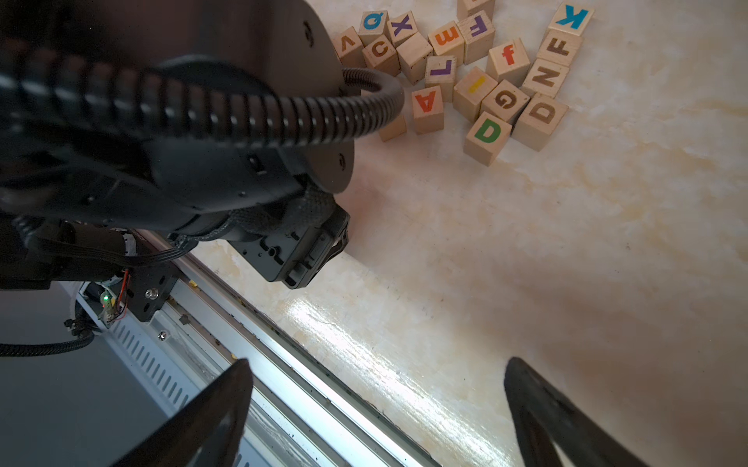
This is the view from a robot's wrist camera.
To face the light-wood letter block located at 544,112 head-on, the hand should translate 147 mm right and 70 mm up.
Ignoring sideways offset, the light-wood letter block located at 544,112 is ahead of the fingertips along the gripper's axis by 185 mm.
